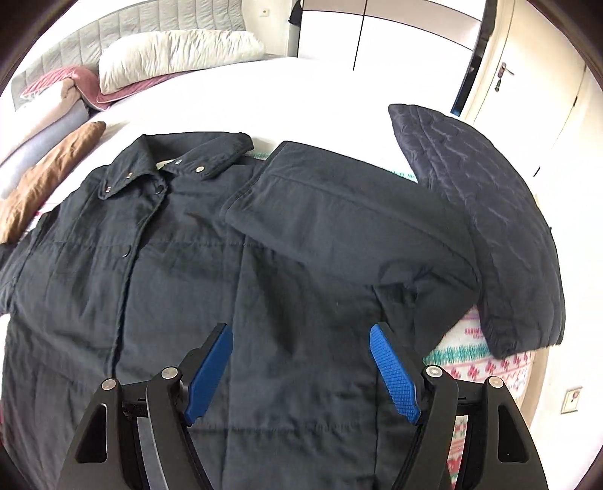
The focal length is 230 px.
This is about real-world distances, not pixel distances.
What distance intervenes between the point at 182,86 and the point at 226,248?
0.920 meters

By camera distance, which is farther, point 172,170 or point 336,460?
point 172,170

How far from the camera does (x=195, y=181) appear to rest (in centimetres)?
26.5

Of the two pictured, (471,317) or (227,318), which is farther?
(471,317)

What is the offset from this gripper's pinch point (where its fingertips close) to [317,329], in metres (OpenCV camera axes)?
(0.010, 0.016, 0.050)

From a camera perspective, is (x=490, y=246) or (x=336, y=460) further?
(x=490, y=246)

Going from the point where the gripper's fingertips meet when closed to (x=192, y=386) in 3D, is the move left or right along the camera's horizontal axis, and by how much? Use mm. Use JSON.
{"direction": "left", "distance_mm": 38}

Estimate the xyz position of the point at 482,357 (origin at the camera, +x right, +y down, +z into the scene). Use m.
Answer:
(0.208, 0.109, 0.192)

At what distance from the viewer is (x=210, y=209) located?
0.238 meters

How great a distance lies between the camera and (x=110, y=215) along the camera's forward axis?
23.1 centimetres

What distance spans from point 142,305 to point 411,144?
508 millimetres

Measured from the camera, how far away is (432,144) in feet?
1.232

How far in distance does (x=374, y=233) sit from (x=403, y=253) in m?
0.034

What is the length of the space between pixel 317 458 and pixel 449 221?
0.843 ft

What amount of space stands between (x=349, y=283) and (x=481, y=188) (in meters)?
0.317

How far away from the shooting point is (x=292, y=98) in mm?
538

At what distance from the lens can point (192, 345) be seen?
17.3cm

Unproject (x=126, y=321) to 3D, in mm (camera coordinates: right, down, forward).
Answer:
(-169, 56, 169)

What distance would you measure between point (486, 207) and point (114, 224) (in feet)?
1.749

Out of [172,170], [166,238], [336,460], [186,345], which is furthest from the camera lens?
[172,170]

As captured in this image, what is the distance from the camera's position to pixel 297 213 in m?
0.233

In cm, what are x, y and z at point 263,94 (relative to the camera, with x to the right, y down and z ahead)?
(-11.9, -50.3, 55.2)

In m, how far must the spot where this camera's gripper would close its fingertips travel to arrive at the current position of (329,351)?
0.065

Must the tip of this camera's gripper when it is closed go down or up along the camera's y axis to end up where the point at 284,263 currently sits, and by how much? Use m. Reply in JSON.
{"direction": "up", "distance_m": 0.036}

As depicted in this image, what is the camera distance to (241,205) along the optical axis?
24.1cm

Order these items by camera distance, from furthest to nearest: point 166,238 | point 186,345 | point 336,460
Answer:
point 166,238 → point 186,345 → point 336,460

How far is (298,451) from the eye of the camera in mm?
134
